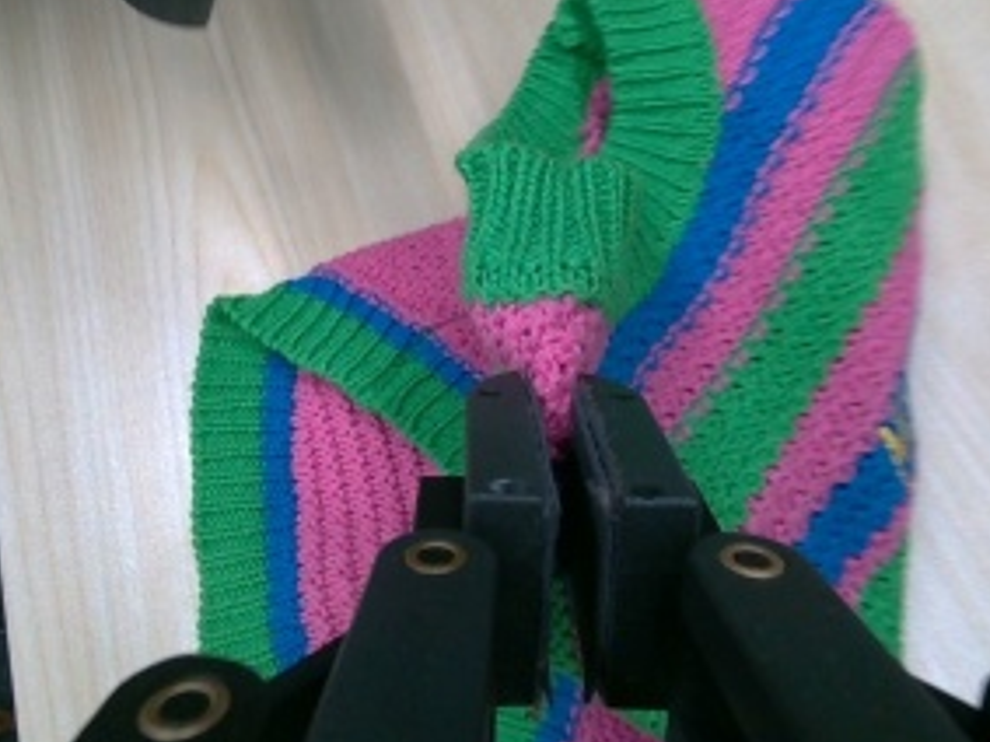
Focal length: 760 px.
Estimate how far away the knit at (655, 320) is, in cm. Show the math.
True span ≈ 16.1 cm
Edge pixels: (204, 329), (910, 316)
Span in pixels = √((910 − 204)² + (329 − 316)²) = 706 px
Distance from the camera = focal length × true span ÷ span in pixels = 760 × 16.1 ÷ 706 = 17.3 cm
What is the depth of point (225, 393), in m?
0.183
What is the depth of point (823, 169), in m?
0.161
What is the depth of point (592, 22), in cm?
17.2
